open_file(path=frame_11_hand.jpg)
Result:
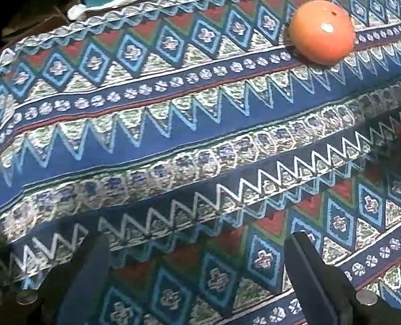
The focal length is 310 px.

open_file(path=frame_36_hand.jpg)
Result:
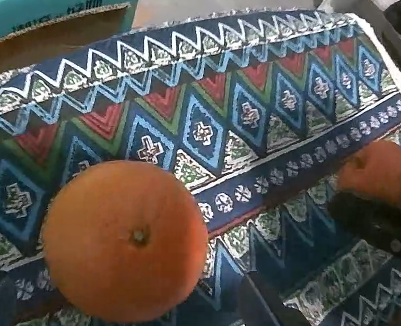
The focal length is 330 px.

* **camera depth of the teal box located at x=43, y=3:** 23.4 cm
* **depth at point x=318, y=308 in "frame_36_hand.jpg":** 17.9 cm
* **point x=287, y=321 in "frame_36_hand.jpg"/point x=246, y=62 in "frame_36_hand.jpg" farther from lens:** Point x=246, y=62 in "frame_36_hand.jpg"
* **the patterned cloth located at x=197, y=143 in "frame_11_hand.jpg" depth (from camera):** 24.4 cm
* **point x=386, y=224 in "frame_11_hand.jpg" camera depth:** 22.3 cm
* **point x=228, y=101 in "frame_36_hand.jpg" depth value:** 19.9 cm
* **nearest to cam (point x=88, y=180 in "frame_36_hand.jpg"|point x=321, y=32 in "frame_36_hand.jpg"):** Point x=88, y=180 in "frame_36_hand.jpg"
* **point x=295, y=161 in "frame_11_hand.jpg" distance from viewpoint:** 24.7 cm
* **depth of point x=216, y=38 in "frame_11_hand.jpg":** 28.2 cm
